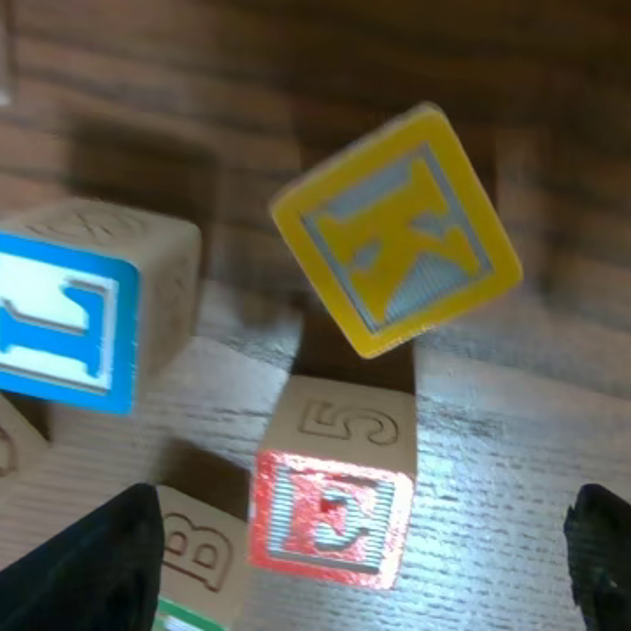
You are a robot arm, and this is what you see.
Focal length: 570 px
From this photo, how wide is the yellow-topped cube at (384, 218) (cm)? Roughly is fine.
3

